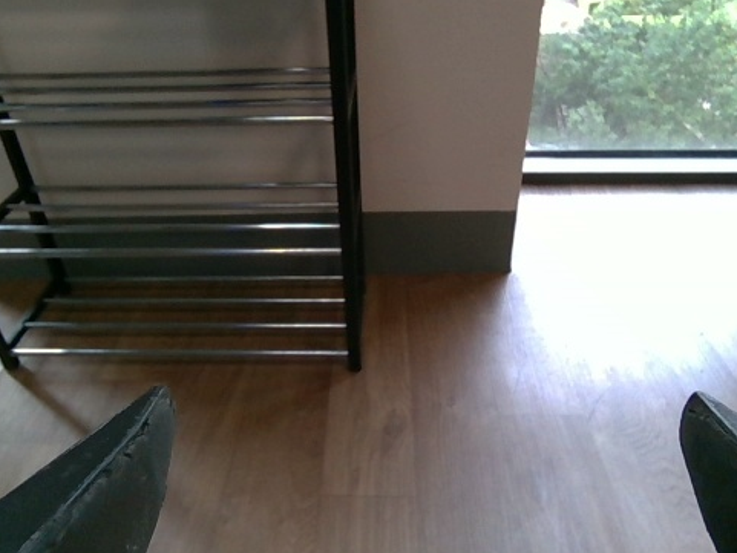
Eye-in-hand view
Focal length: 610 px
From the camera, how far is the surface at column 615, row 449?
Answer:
71.9 cm.
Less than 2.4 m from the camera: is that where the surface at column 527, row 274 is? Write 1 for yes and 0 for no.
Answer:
1
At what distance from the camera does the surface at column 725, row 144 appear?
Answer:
132.1 cm.
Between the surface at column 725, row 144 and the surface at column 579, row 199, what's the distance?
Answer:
39.0 cm.
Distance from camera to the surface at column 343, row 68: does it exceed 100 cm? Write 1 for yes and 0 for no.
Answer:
0
